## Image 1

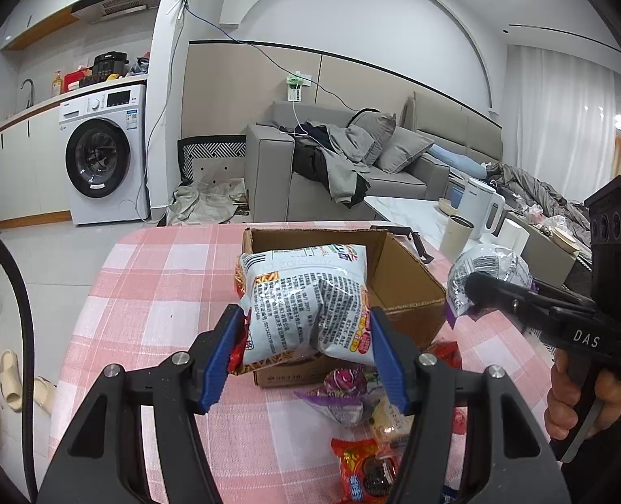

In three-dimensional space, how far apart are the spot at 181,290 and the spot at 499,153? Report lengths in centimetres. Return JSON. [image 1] {"result_cm": 455.5}
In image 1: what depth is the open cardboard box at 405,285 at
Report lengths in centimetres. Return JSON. {"result_cm": 37.5}
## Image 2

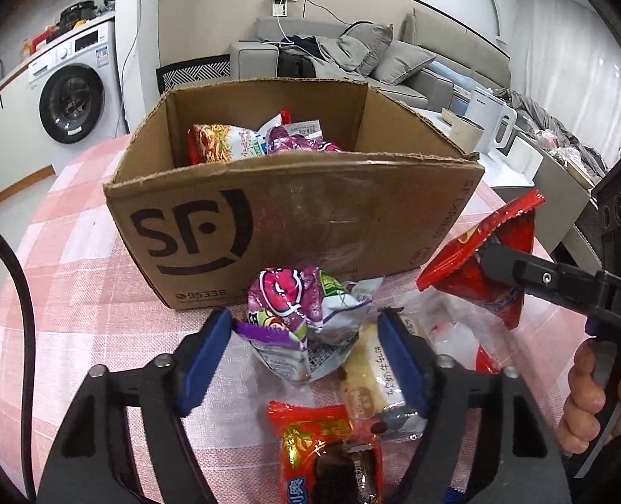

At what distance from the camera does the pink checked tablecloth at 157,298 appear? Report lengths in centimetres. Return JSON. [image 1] {"result_cm": 39.1}
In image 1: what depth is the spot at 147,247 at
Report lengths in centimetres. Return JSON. {"result_cm": 50.7}
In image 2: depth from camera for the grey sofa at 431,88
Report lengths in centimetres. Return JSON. {"result_cm": 151.1}
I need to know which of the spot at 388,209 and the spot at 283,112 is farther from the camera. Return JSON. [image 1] {"result": "spot at 283,112"}
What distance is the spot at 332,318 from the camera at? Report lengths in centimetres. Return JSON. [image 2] {"result_cm": 12.0}
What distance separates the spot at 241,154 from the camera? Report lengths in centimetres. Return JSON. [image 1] {"result_cm": 217.2}
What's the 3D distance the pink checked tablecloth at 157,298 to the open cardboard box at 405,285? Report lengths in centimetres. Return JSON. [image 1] {"result_cm": 43.1}
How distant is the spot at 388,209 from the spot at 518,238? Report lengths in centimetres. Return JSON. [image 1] {"result_cm": 78.7}
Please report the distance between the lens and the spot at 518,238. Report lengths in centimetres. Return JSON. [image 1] {"result_cm": 100.5}
